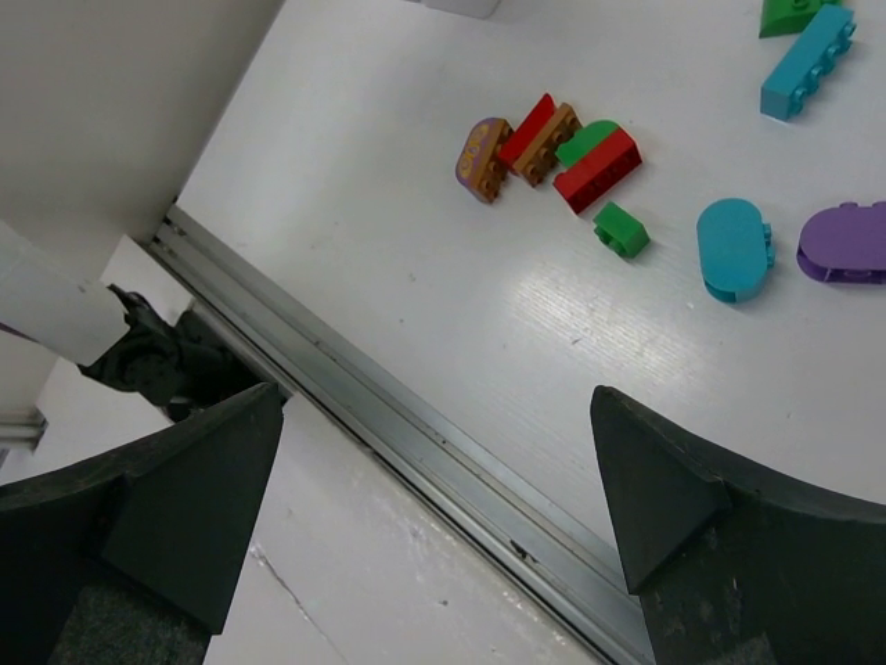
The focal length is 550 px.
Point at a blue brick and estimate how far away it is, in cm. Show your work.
Location: (825, 38)
Edge pixels: (791, 49), (824, 76)
Span in the image = sqrt((824 - 791)^2 + (76 - 49)^2) = 43 px
Real span: about 2.8 cm
Depth = focal length * real span / span in the image = 550 * 2.8 / 43 = 35.8 cm
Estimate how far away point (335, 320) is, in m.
0.53
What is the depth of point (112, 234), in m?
0.71
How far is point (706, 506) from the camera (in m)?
0.08
